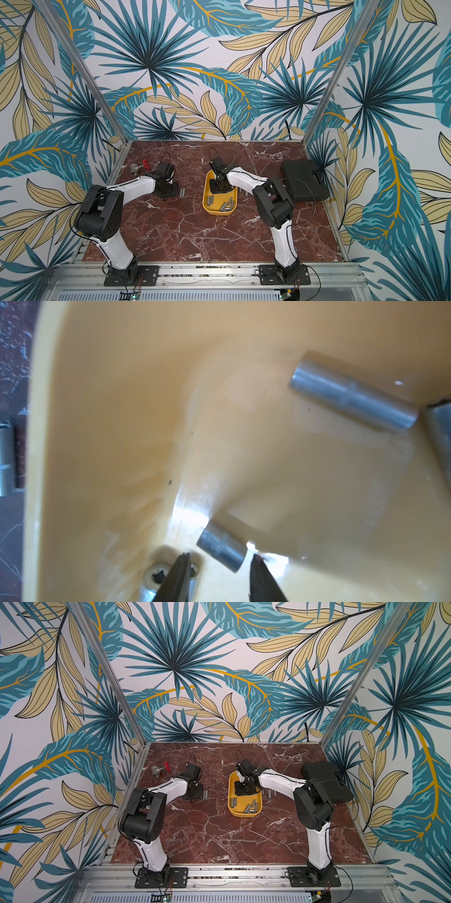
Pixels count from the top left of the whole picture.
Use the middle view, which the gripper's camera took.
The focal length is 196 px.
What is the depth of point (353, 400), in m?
0.075
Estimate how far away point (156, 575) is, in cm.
11.7
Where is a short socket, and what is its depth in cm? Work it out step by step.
Location: (220, 551)
Endpoints: (201, 532), (244, 560)
Apparent size = sqrt((244 - 201)^2 + (560 - 532)^2) = 51 px
True size: about 2.6 cm
Depth = focal length * true size / apparent size = 196 * 2.6 / 51 = 10.0 cm
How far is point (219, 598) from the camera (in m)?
0.118
